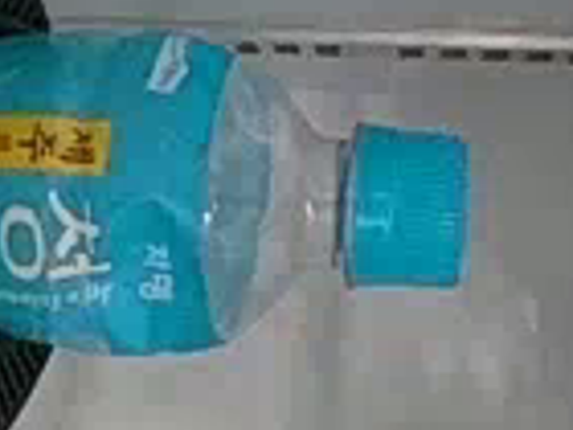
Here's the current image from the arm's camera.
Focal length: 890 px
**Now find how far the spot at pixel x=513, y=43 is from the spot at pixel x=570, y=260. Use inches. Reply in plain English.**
A straight line from the spot at pixel x=570, y=260 to the spot at pixel x=513, y=43 would be 3.1 inches long.

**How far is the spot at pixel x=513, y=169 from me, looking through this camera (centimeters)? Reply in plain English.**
From the viewpoint of this photo, the spot at pixel x=513, y=169 is 30.7 centimeters away.

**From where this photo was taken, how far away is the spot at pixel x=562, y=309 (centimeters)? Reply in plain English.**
The depth of the spot at pixel x=562, y=309 is 30.3 centimeters.

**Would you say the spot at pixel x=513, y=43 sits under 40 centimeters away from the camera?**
Yep

